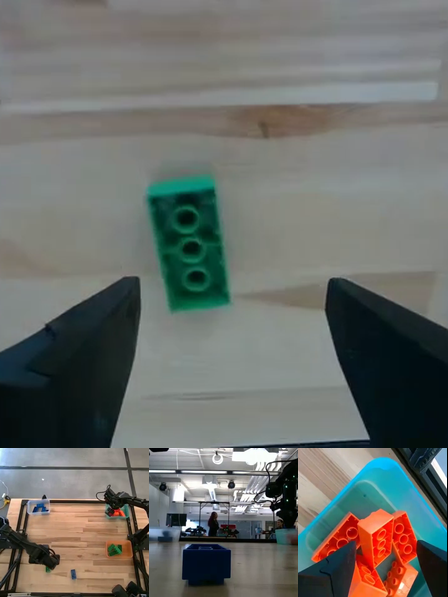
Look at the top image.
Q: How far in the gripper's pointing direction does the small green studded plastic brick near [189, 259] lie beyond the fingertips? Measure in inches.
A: 3.5 inches
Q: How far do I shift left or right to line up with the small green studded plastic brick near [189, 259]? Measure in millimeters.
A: Left 17 millimeters
